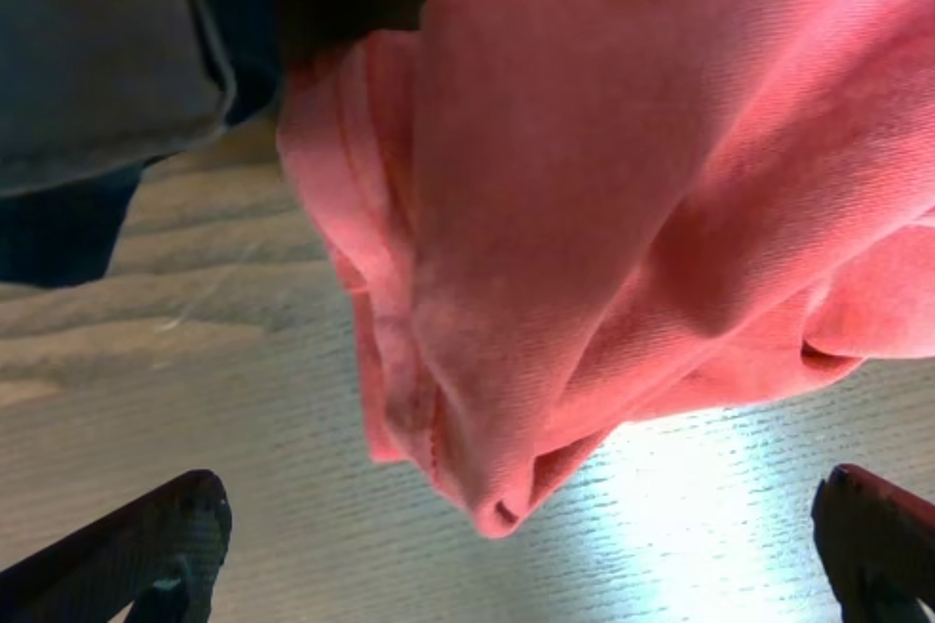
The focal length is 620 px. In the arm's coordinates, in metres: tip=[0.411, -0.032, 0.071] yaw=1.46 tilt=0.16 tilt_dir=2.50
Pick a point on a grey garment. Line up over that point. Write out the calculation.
Grey garment: at (73, 84)
Where the gripper would land: (507, 406)
Error right in the picture ≈ -0.041 m
Error up in the picture ≈ 0.061 m
Picture right, in the arm's axes = (cos(yaw), sin(yaw)) = (cos(1.46), sin(1.46)) = (0.111, 0.994)
Picture up, in the arm's axes = (-sin(yaw), cos(yaw)) = (-0.994, 0.111)
Move = error right · picture right + error up · picture up = -0.041 · (0.111, 0.994) + 0.061 · (-0.994, 0.111) = (-0.065, -0.034) m
Goal = tip + move = (0.411, -0.032) + (-0.065, -0.034) = (0.346, -0.066) m
Length of the move = √((-0.065)² + (-0.034)²) = 0.073 m
Lined up to begin with (within 0.02 m)? 0.073 ≥ 0.02, so no
